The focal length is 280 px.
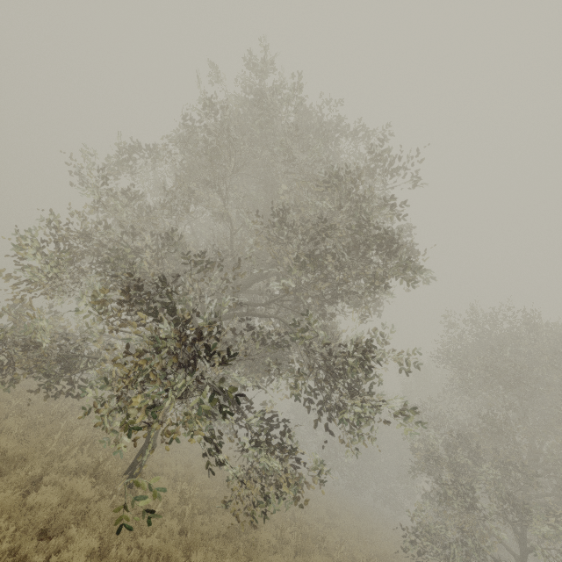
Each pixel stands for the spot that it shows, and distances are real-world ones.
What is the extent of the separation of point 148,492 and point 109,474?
47.6 inches

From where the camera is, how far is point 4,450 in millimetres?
6465

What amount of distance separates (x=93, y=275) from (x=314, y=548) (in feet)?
39.9

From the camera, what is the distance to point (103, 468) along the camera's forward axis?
7.64 m

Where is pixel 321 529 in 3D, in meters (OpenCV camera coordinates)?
(1.89, 11.54, 13.03)

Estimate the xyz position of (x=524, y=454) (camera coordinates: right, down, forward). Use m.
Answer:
(14.67, 10.44, 16.92)

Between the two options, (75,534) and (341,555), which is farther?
(341,555)

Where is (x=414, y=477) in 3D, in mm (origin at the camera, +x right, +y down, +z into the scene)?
(8085, 11928, 17078)

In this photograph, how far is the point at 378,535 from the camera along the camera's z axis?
719 inches

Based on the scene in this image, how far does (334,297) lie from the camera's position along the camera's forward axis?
345 inches

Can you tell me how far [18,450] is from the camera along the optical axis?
6.38 m

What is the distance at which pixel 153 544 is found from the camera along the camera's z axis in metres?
5.69

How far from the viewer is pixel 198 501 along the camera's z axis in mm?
8953

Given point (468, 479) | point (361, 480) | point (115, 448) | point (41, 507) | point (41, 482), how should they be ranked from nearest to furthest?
point (41, 507)
point (41, 482)
point (115, 448)
point (468, 479)
point (361, 480)

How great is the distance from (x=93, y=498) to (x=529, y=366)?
19094 millimetres

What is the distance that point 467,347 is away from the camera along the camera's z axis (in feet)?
58.5

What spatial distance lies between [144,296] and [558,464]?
18.8m

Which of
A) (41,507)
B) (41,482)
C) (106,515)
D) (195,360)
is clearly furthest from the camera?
(41,482)

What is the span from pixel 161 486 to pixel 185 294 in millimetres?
5902

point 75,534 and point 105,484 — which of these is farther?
point 105,484

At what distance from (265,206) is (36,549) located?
1165cm

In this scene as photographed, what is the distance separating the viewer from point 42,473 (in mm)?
6875
